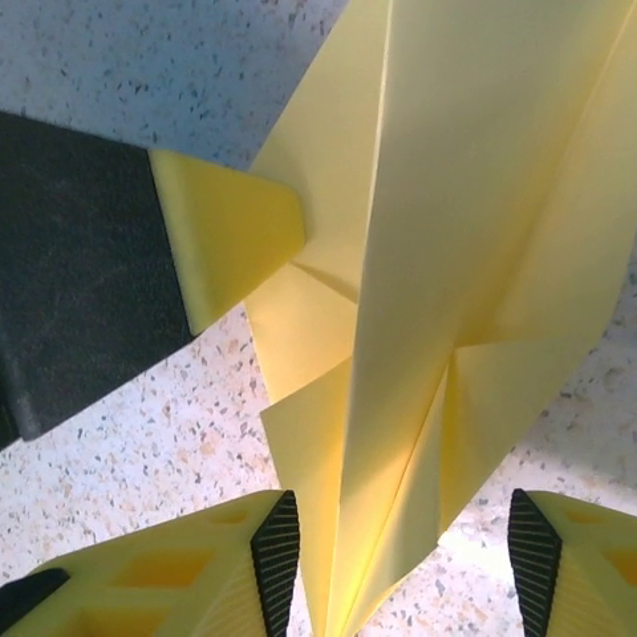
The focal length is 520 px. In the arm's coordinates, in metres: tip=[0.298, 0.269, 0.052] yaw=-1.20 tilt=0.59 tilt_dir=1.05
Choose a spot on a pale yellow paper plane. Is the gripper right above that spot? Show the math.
Pale yellow paper plane: at (540, 132)
Spot straight below the gripper: (442, 481)
Gap right in the picture ≈ 0.023 m
Gap up in the picture ≈ 0.072 m
Picture right, in the arm's axes = (cos(yaw), sin(yaw)) = (cos(-1.20), sin(-1.20)) = (0.362, -0.932)
Picture up, in the arm's axes = (-sin(yaw), cos(yaw)) = (0.932, 0.362)
Move = gap right * picture right + gap up * picture up = 0.023 * (0.362, -0.932) + 0.072 * (0.932, 0.362) = (0.075, 0.005) m
Target = tip + move = (0.298, 0.269) + (0.075, 0.005) = (0.373, 0.274) m
Distance to move = sqrt(0.075^2 + 0.005^2) = 0.075 m
Lined up (within 0.02 m)? 0.075 >= 0.02, so no
